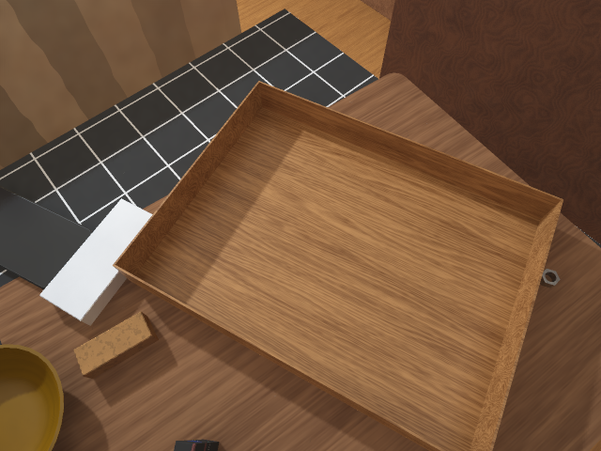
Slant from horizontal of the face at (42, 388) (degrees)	31
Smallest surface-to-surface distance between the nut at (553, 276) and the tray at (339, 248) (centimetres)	1.2
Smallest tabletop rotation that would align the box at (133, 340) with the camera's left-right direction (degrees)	32
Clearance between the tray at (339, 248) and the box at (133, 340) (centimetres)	2.1
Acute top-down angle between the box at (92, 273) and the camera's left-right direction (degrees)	62
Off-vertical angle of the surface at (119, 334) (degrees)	90
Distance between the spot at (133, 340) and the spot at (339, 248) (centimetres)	22.1
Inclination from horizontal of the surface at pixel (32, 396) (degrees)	0
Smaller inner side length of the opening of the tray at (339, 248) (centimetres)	26.7
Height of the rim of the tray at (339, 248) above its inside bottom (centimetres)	4.3
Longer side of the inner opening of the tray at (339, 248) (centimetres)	35.6
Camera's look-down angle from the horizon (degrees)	63
